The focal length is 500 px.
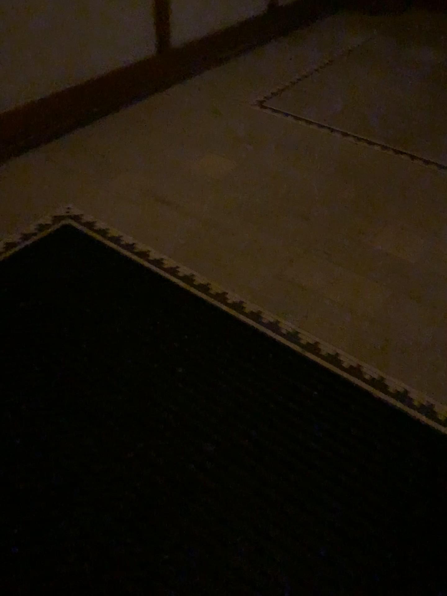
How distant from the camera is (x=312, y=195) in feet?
7.84

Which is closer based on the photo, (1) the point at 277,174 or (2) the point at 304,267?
(2) the point at 304,267

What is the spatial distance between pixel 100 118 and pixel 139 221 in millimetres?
1051

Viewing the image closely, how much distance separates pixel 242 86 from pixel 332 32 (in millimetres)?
1453

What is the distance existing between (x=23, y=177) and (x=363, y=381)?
1834 millimetres

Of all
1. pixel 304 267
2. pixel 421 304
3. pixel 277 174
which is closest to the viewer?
pixel 421 304

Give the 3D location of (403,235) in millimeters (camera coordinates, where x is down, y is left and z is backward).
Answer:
(-250, -797, -2191)

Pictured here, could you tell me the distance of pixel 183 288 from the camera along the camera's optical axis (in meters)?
1.87

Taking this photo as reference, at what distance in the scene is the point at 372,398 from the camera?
155cm

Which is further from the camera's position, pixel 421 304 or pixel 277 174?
pixel 277 174

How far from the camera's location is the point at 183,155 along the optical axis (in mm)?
2598

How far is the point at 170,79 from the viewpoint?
325 centimetres

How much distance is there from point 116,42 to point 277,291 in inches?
73.3

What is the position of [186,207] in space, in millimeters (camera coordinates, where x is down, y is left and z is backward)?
(-386, 166, -2262)

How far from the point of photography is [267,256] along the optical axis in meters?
2.05

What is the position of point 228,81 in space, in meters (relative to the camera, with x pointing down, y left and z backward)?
(-1.43, -0.04, -3.38)

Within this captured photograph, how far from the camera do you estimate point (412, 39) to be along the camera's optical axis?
4.18 m

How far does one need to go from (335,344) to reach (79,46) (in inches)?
82.2

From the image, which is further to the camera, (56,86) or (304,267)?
(56,86)

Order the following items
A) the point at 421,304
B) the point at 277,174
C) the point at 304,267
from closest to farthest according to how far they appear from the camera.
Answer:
the point at 421,304 → the point at 304,267 → the point at 277,174

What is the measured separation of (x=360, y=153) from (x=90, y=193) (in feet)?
4.80

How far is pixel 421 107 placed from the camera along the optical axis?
3.20 meters

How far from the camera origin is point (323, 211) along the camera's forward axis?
2.30 metres
